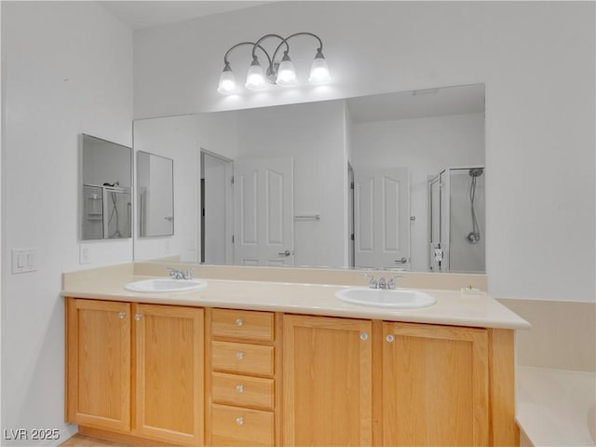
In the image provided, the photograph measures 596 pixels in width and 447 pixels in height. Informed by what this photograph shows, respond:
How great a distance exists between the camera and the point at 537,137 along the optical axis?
1.84 m

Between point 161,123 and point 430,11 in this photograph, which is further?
point 161,123

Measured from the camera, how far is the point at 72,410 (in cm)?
200

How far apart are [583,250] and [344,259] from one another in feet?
3.92

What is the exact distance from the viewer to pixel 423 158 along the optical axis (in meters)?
2.00

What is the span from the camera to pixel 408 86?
6.66 ft

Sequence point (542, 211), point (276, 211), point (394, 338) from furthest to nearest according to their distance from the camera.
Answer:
point (276, 211) → point (542, 211) → point (394, 338)

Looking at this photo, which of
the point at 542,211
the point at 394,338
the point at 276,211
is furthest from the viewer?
the point at 276,211

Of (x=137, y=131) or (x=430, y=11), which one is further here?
(x=137, y=131)

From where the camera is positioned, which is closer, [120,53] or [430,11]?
[430,11]

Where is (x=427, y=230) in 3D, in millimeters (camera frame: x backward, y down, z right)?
(-2002, 39, 721)

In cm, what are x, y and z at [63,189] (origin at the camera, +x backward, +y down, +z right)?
(-203, -19, -132)

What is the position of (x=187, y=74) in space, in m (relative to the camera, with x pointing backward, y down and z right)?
(-2.45, -1.02, -0.75)

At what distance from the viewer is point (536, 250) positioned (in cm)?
184

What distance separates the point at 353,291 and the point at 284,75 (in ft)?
4.30

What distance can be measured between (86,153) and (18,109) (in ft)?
1.42

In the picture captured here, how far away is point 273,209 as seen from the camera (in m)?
2.29

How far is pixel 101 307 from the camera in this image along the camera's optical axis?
6.40 feet

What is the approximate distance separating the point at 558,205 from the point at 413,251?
739 millimetres

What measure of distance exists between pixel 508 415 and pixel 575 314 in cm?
74

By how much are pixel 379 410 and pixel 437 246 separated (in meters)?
0.92

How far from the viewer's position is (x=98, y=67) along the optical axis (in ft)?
7.48

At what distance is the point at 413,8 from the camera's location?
2.01 m
